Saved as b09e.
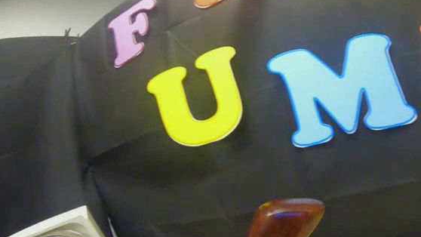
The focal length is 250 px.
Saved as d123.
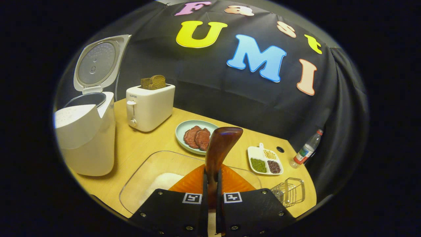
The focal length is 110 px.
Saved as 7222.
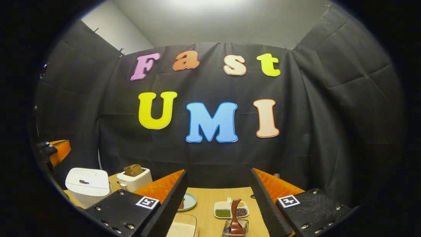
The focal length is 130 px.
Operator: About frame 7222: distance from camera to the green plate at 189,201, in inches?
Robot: 19.8
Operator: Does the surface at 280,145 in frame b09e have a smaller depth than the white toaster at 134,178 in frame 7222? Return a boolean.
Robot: False
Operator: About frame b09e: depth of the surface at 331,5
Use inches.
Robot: 24.1
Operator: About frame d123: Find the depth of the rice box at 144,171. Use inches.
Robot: 8.0
